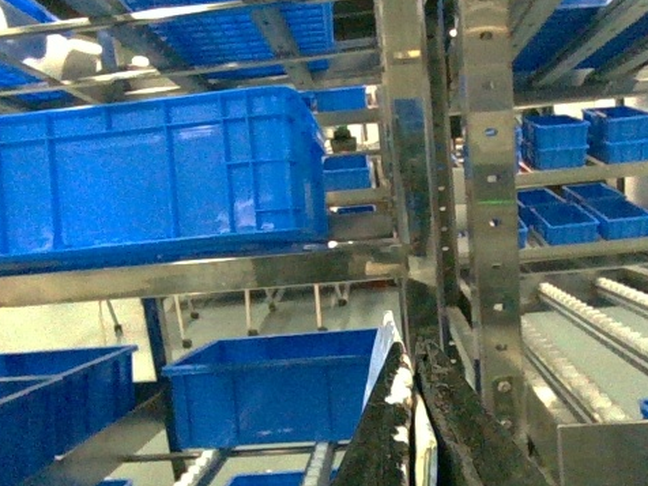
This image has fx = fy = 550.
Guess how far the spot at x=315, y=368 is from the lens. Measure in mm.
It's about 1125mm away.
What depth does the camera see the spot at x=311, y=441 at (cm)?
Estimated at 113.8cm.
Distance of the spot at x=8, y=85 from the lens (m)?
The depth is 1.030m.
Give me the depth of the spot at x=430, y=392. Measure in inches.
I'd say 3.3in.
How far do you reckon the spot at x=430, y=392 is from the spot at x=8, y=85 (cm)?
approx 115.7cm
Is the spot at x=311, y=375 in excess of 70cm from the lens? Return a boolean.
True
